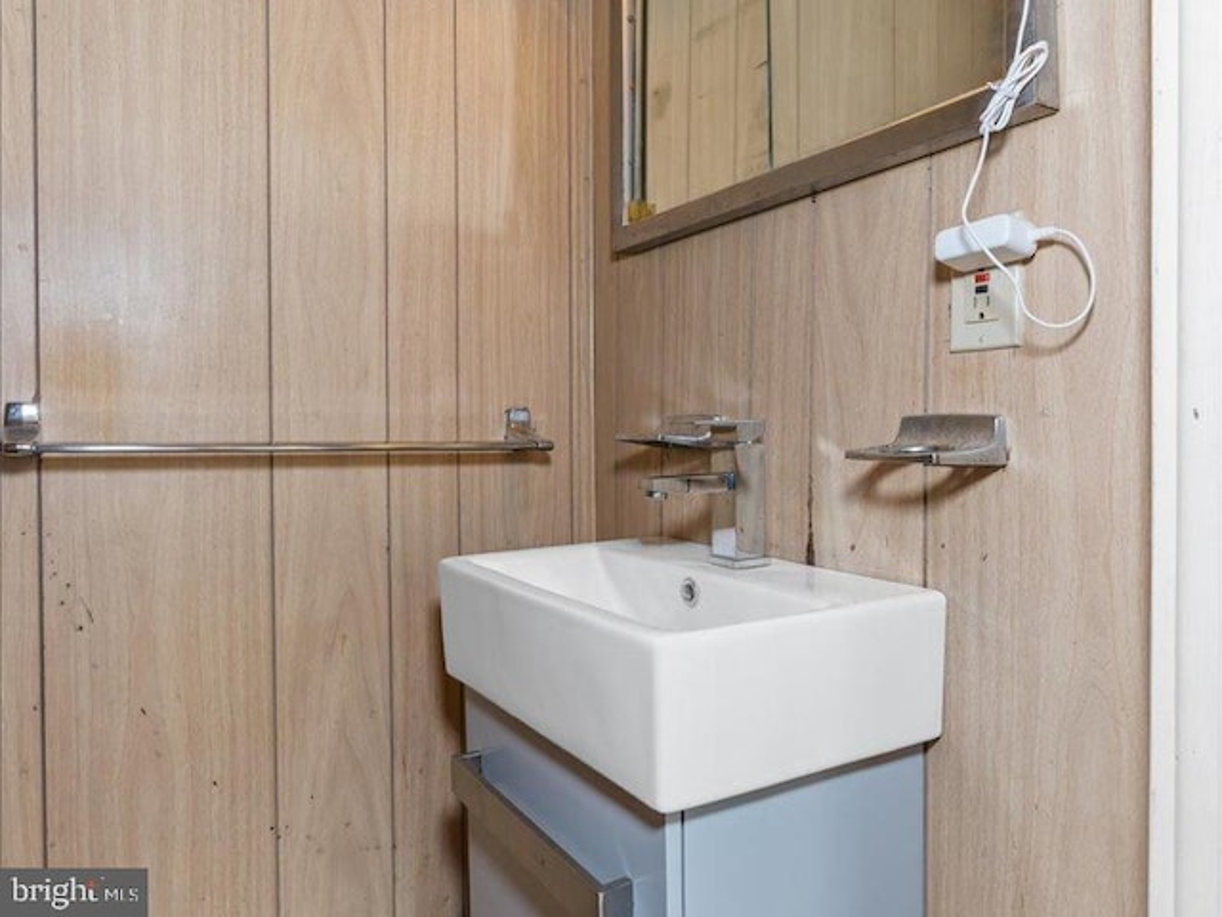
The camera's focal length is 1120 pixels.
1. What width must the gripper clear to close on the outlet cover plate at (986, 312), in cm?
approximately 7 centimeters
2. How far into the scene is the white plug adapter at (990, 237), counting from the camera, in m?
approximately 0.90 meters
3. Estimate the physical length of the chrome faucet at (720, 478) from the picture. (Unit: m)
approximately 0.17 meters
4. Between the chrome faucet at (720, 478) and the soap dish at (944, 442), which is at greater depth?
the chrome faucet
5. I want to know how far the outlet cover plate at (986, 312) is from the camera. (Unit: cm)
approximately 94 centimeters
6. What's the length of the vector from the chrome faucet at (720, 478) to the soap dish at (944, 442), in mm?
approximately 258 millimeters
